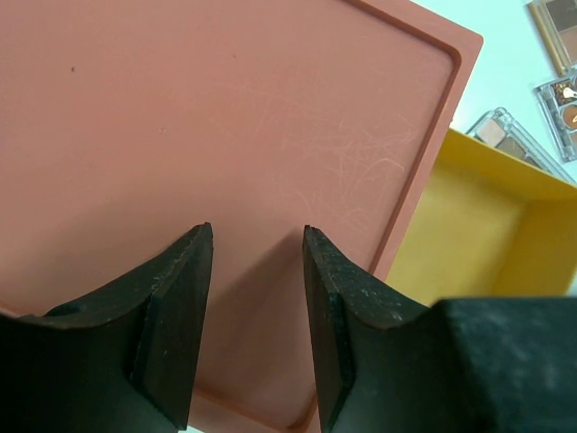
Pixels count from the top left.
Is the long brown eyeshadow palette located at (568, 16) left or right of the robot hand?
right
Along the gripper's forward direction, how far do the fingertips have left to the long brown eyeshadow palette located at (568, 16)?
about 23.4cm
